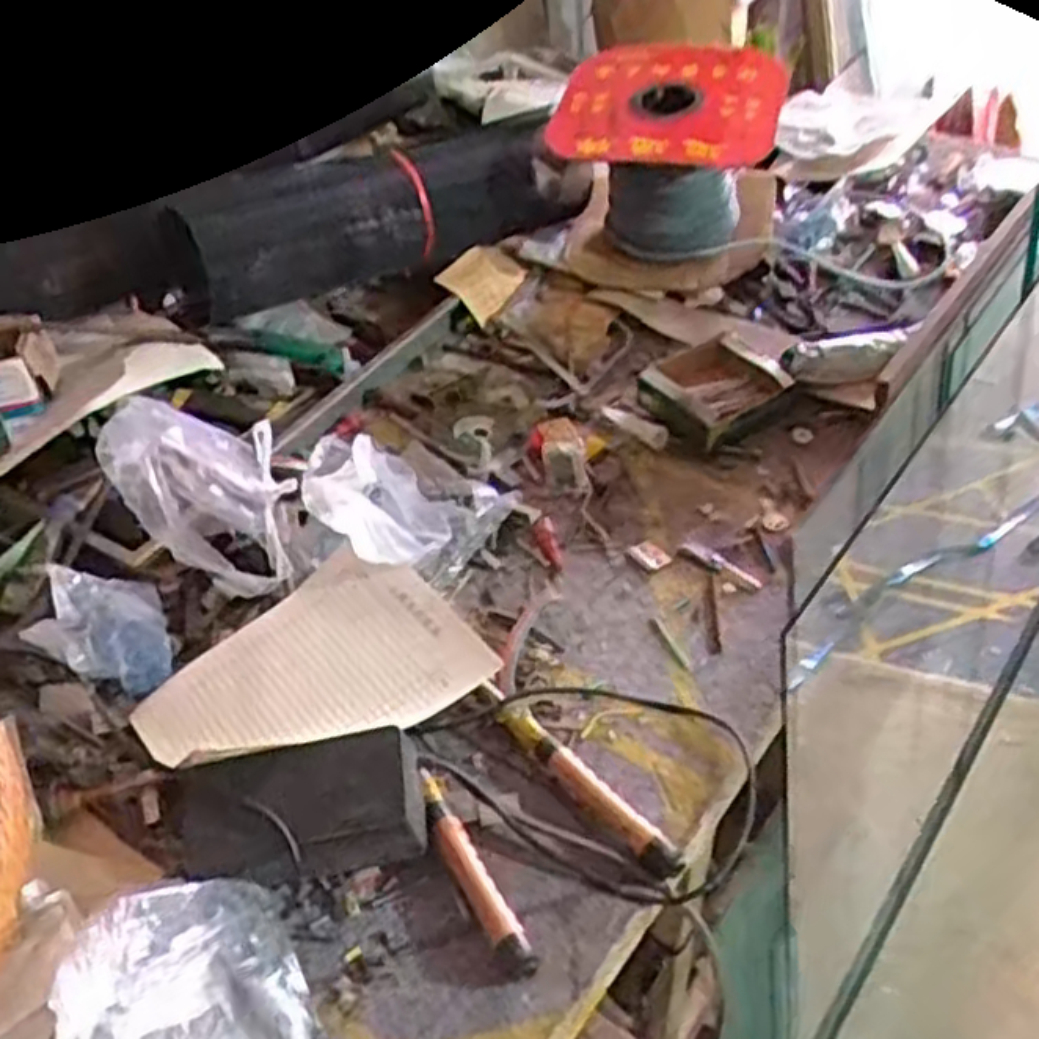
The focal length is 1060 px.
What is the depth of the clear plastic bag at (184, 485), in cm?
95.8
